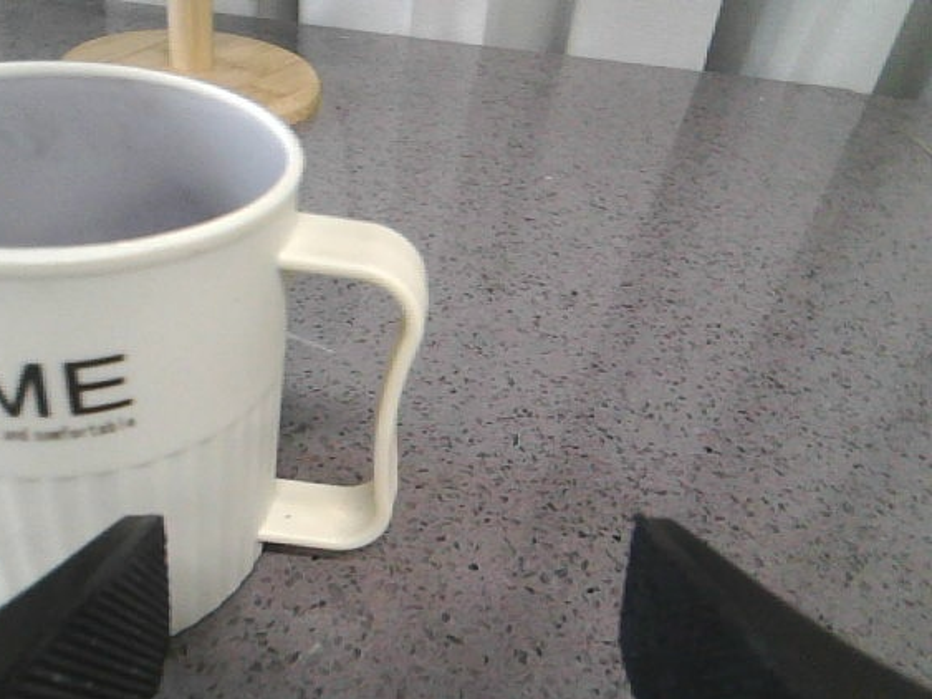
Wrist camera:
Zoomed in at the top of this image and scrolling down, which of the wooden mug tree at (272,75) or the cup at (91,227) comes into view first?
Answer:
the wooden mug tree
If the robot kept only the right half of the image, would the wooden mug tree at (272,75) still be visible?
Answer:
no
Should a stitched panorama frame go on the left or right edge to reveal more space on the cup at (91,227)'s side of the gripper?
Answer:
left
Suppose someone insists the cup at (91,227) is not farther from the camera than the wooden mug tree at (272,75). Are they right or wrong?
Answer:
right
With depth measured from the camera, does `depth(the wooden mug tree at (272,75)) < depth(the cup at (91,227))` hold?
Answer:
no
